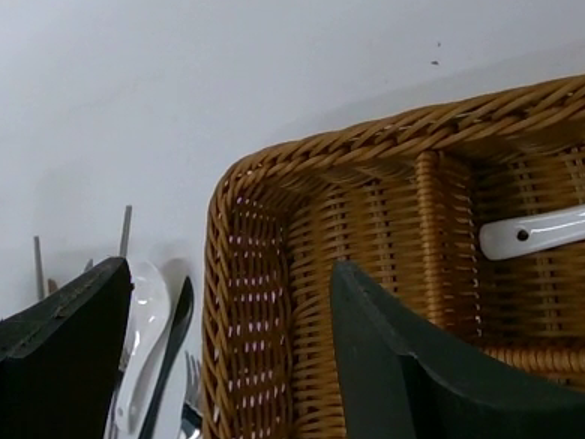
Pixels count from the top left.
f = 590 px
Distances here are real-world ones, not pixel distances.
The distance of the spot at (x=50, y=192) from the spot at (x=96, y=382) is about 46 cm.
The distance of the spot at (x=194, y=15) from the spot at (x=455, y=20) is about 21 cm.
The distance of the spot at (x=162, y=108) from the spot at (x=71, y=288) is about 35 cm.
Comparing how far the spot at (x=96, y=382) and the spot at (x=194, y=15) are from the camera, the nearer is the spot at (x=96, y=382).
